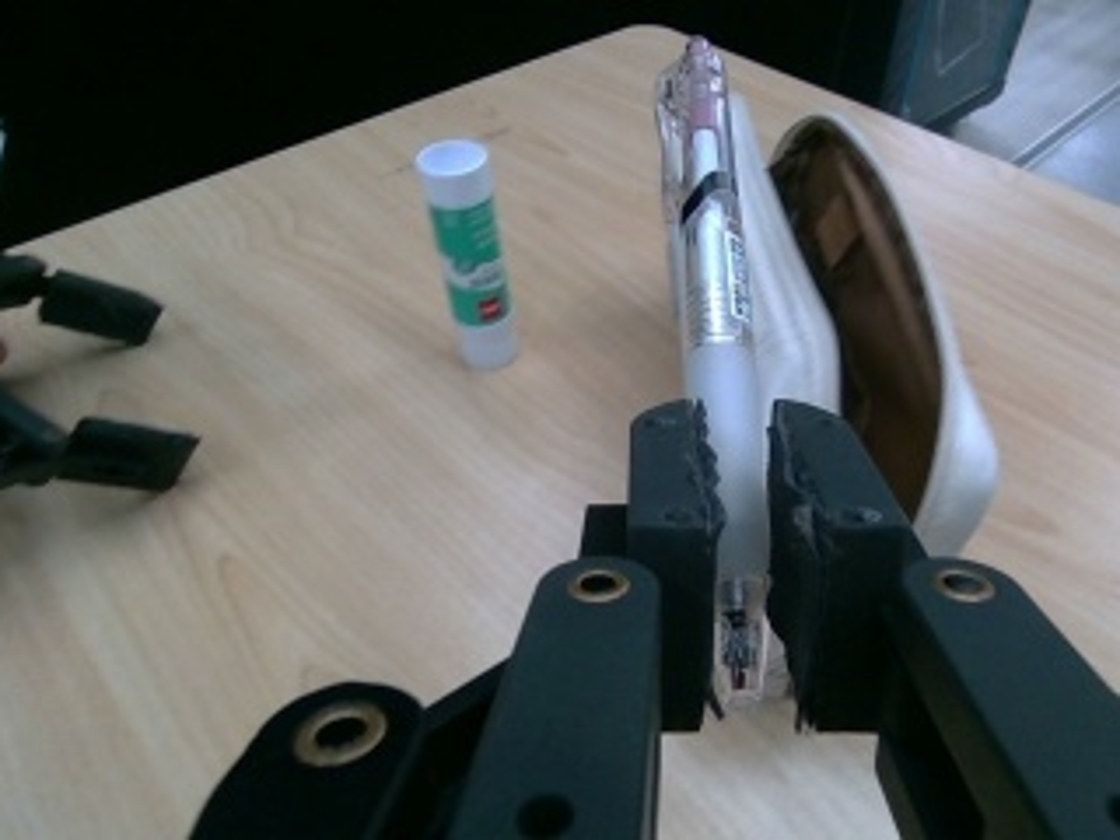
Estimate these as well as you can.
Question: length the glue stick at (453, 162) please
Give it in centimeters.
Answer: 9 cm

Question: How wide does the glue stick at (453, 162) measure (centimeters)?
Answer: 2 cm

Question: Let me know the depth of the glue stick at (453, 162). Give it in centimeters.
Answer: 27 cm

